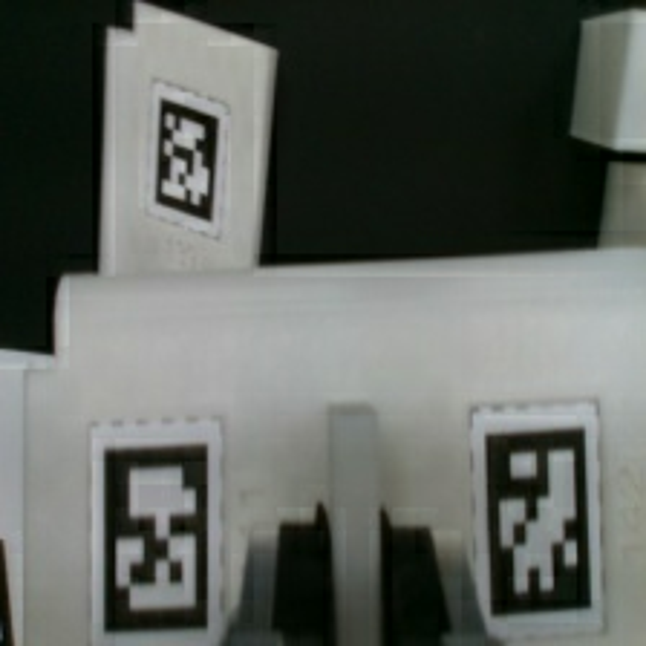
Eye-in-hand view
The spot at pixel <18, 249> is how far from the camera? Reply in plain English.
I'd say 17.4 centimetres.
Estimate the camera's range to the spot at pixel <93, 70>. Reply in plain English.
The depth is 16.1 centimetres.
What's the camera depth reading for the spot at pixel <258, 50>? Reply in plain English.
Depth: 14.3 centimetres.
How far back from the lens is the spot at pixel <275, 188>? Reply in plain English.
That's 16.3 centimetres.
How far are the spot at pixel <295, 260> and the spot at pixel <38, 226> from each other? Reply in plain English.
I get 9.7 centimetres.
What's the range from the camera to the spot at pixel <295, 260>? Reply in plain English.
Maybe 16.7 centimetres.
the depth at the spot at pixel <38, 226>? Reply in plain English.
Its depth is about 17.2 centimetres.
